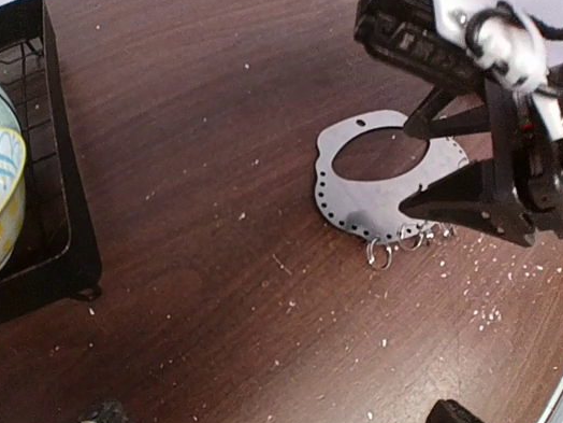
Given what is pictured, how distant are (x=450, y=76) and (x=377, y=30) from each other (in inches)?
1.28

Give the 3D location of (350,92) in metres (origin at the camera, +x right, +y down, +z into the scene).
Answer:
(0.066, -0.115, 0.333)

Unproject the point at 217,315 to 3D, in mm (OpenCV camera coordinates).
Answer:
(-40, 65, 217)

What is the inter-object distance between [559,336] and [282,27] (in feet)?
1.379

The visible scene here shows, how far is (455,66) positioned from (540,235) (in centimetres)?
28.1

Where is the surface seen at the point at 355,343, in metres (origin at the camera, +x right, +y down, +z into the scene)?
(0.049, 0.086, 0.224)

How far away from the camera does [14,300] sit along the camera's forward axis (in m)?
0.153

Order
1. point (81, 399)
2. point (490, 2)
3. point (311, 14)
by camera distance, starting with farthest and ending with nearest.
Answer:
point (311, 14) > point (81, 399) > point (490, 2)

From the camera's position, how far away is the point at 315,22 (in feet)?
1.253

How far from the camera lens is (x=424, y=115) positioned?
0.210m

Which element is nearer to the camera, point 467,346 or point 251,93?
point 467,346

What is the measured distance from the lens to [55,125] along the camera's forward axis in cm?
17.9

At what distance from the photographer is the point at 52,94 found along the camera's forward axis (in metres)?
0.195

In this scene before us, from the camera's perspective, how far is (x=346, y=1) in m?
0.421

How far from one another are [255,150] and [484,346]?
0.237 metres

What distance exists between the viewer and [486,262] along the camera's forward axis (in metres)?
0.272

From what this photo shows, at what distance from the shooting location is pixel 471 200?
15.0 centimetres

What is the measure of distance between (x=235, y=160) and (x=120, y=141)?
9.4 centimetres

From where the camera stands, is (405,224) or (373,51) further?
(405,224)

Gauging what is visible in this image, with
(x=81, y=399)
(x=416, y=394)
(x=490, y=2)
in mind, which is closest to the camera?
(x=490, y=2)

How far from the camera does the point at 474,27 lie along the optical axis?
0.099 meters

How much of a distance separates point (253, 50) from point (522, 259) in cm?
32.8
